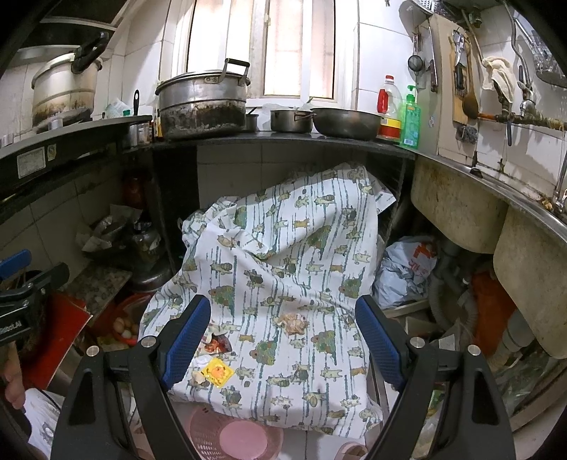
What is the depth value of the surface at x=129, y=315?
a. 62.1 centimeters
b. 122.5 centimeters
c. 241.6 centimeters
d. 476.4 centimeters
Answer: a.
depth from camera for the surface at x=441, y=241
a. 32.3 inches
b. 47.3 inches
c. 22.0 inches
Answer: c.
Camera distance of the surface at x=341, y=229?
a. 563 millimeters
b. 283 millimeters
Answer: a.
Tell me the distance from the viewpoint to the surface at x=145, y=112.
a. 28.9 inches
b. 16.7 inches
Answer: a.
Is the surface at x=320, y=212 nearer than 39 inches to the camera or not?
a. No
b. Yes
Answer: b.
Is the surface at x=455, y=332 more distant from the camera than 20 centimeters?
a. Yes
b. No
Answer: a.
